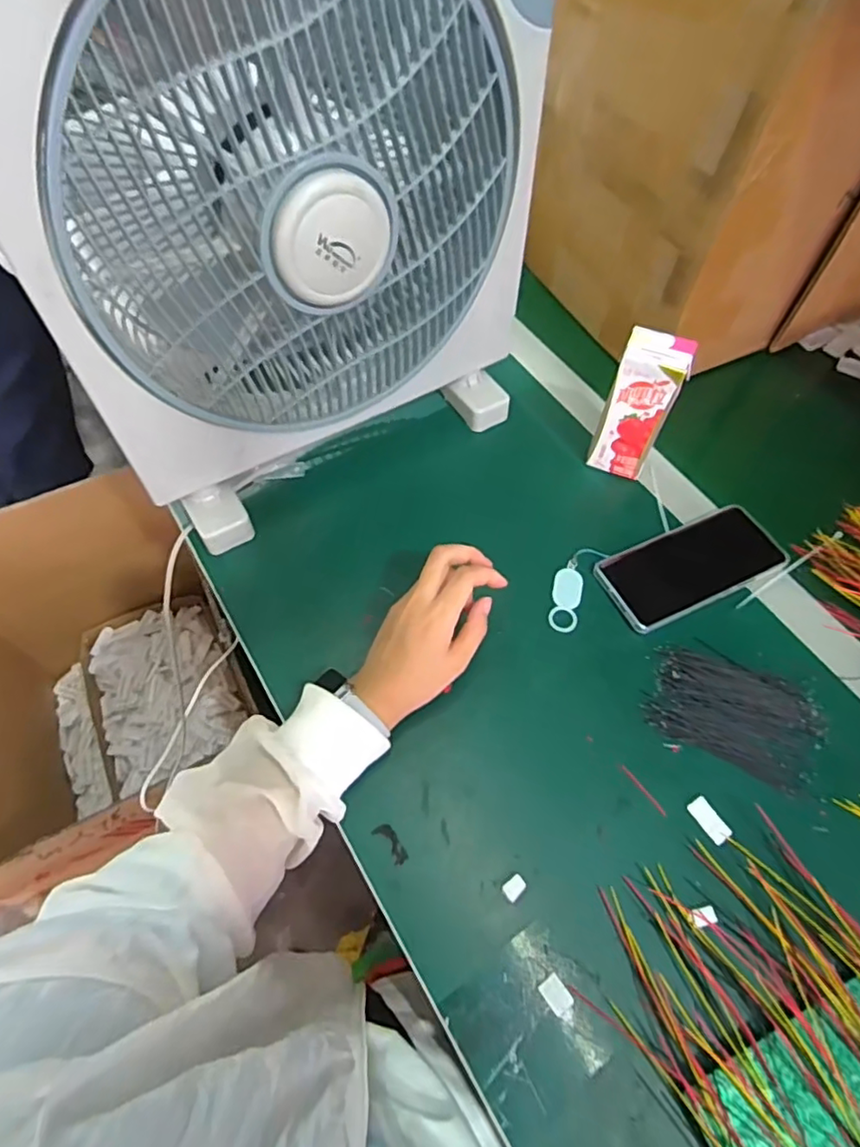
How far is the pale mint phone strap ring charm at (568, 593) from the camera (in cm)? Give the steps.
Endpoints: (572, 561), (560, 634)
Actual span ≈ 6.4 cm
Apparent span = √((572 − 560)² + (634 − 561)²) = 74 px
Focal length ≈ 610 px
Depth = focal length × actual span / apparent span = 610 × 6.4 / 74 = 52.8 cm
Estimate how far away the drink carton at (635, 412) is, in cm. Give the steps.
Endpoints: (666, 332), (615, 476)
Actual span ≈ 13.6 cm
Apparent span = √((666 − 615)² + (476 − 332)²) = 153 px
Depth = focal length × actual span / apparent span = 610 × 13.6 / 153 = 54.2 cm
